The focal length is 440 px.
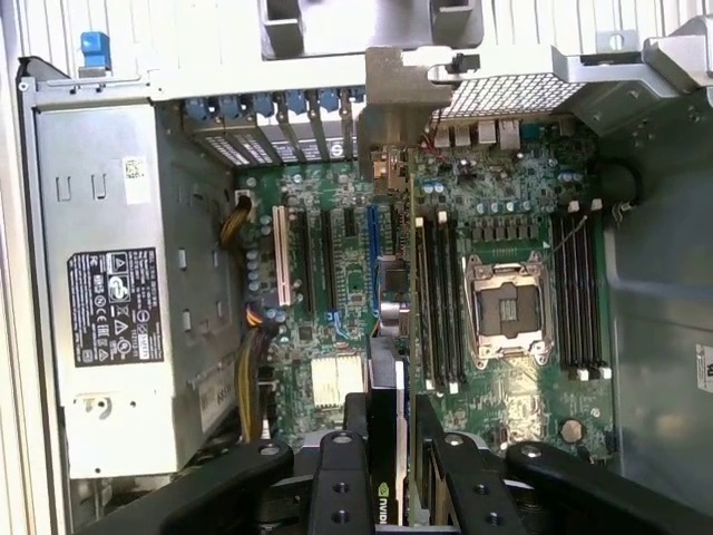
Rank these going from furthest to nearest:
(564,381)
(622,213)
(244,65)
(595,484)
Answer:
(564,381) → (622,213) → (244,65) → (595,484)

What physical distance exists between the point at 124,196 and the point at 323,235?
176mm

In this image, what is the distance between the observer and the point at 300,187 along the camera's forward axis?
390 millimetres

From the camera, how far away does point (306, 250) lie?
38.6 centimetres

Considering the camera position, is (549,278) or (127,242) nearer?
(127,242)

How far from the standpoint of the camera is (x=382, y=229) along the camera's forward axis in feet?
1.28

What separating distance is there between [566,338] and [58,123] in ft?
1.34

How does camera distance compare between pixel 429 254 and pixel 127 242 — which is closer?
pixel 127 242

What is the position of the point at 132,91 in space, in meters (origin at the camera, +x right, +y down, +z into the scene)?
(-0.123, -0.099, 0.239)

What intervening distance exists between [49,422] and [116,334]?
0.204 feet

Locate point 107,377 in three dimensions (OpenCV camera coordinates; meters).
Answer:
(-0.141, 0.059, 0.247)

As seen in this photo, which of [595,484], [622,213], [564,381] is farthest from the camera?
[564,381]

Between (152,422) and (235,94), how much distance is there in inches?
7.55

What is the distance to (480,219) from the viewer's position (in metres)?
0.39

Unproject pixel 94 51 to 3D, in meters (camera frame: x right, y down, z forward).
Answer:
(-0.148, -0.124, 0.245)

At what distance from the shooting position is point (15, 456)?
0.41 meters

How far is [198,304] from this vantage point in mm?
294

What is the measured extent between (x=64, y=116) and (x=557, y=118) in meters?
0.36

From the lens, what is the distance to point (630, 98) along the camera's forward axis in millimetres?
281

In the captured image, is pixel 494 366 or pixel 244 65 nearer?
pixel 244 65

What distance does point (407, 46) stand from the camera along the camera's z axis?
0.40 m

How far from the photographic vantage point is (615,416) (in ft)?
1.30

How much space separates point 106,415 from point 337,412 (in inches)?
7.79
